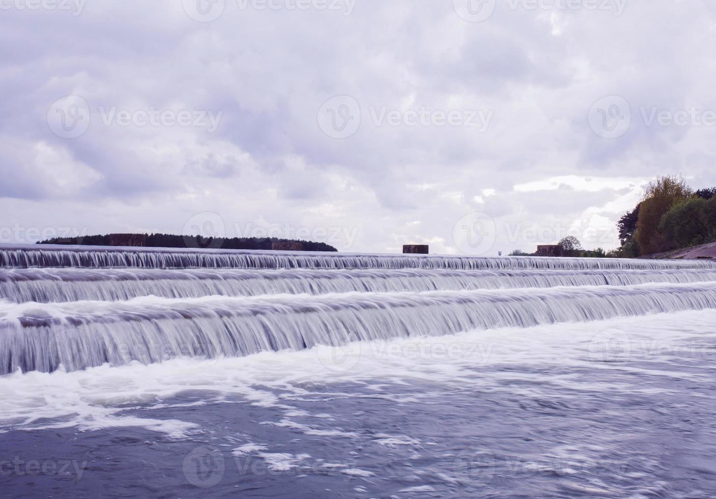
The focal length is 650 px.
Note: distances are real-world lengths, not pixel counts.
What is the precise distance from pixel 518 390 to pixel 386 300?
539 centimetres

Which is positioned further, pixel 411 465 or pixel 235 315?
pixel 235 315

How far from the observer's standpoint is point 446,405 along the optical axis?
6.58 m

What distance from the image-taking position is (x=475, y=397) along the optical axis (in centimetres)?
691

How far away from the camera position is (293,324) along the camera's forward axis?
1016 centimetres

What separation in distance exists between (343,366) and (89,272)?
20.0 feet

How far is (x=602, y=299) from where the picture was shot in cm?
1648

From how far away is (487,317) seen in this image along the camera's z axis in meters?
13.1

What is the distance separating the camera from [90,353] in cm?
791

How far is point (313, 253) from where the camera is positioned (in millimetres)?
24203

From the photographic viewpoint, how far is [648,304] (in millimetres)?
17594

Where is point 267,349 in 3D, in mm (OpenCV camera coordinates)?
(-1306, 1442, 9383)

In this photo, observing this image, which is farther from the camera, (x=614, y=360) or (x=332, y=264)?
(x=332, y=264)

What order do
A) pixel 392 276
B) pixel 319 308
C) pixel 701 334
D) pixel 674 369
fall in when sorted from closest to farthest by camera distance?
pixel 674 369, pixel 319 308, pixel 701 334, pixel 392 276

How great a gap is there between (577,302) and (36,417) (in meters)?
12.8

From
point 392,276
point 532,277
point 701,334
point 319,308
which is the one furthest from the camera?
point 532,277

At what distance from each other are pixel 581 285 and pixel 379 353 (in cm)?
1229

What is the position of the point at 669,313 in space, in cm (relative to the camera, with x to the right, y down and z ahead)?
(843, 174, 1758)

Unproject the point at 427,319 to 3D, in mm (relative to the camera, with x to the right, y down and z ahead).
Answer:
(1284, 1279, 11984)

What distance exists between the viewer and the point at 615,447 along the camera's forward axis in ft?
16.8

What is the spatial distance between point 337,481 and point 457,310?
869cm

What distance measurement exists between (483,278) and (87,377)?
12.3m

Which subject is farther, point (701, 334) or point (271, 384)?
point (701, 334)
